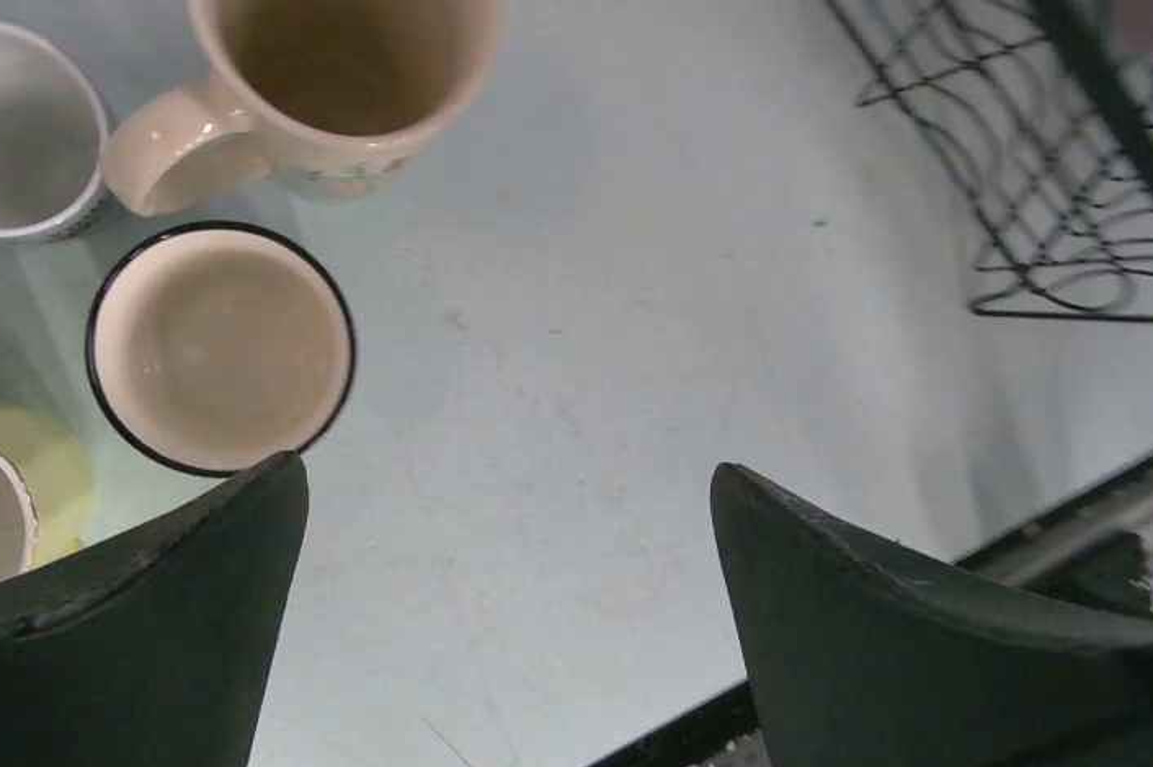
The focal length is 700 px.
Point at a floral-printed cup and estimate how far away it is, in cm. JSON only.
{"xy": [348, 77], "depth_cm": 33.0}
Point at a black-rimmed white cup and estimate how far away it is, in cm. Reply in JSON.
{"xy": [218, 327], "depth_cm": 32.6}
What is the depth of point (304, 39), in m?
0.299
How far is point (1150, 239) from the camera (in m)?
0.512
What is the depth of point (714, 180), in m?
0.403
